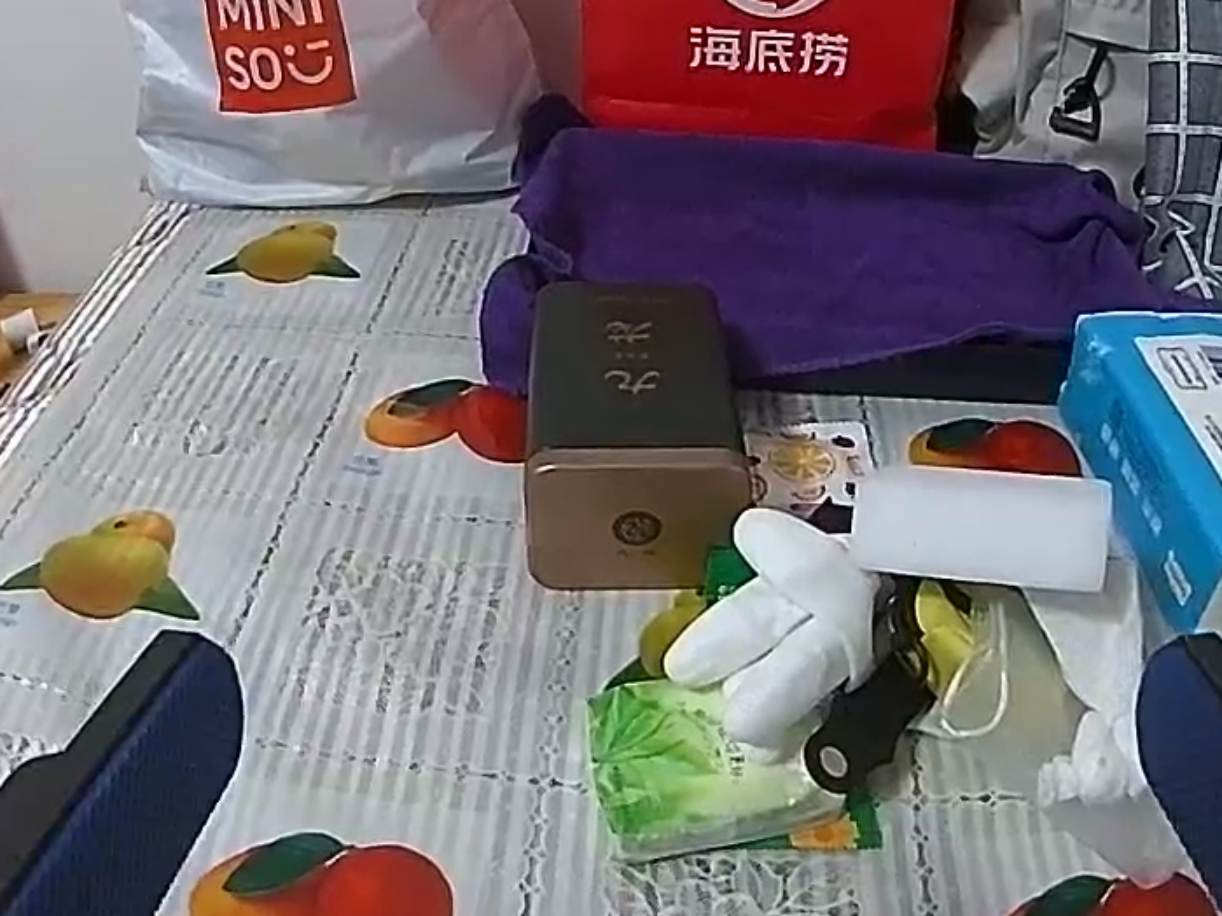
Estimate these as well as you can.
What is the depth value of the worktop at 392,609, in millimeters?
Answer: 386 millimeters
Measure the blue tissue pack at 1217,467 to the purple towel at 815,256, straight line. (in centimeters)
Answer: 27.8 centimeters
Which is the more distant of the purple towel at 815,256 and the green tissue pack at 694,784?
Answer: The purple towel
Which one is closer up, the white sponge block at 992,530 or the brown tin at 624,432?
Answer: The white sponge block
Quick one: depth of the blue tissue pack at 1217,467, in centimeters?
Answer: 39.3 centimeters
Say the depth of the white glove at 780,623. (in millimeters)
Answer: 331 millimeters
